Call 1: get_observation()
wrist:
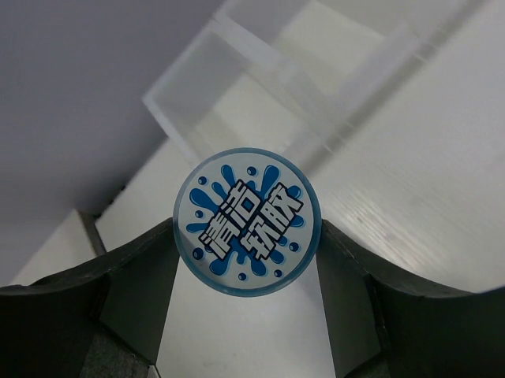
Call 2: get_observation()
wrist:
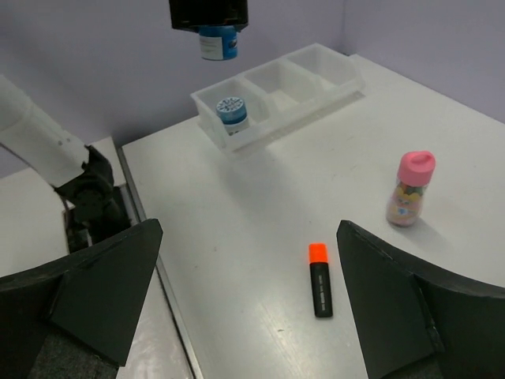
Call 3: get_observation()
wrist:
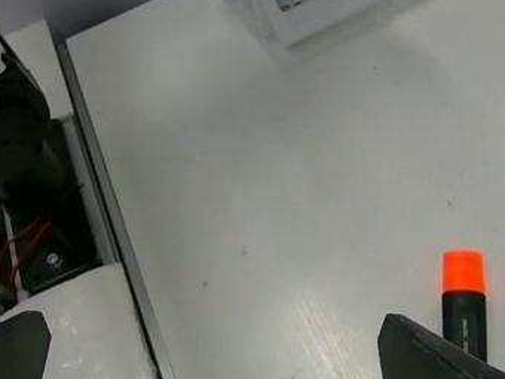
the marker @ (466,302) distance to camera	0.375 metres
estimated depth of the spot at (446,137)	0.487 metres
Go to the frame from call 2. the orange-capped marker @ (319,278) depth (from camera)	0.424 metres
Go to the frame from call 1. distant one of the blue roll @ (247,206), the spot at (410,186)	the spot at (410,186)
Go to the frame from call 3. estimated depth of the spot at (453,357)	0.108 metres
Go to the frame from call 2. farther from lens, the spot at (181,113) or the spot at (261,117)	the spot at (181,113)
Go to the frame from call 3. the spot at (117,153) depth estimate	0.564 metres
